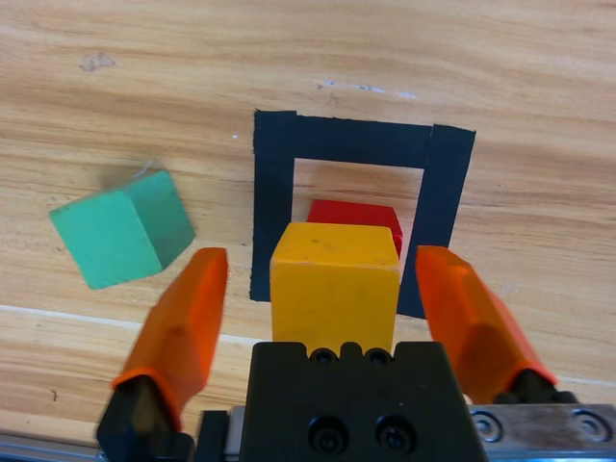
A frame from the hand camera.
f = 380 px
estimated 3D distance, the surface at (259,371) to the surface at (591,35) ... 0.184 m
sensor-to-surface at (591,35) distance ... 0.153 m
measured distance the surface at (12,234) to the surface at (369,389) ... 0.236 m
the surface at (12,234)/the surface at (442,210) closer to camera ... the surface at (442,210)
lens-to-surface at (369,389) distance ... 0.068 m
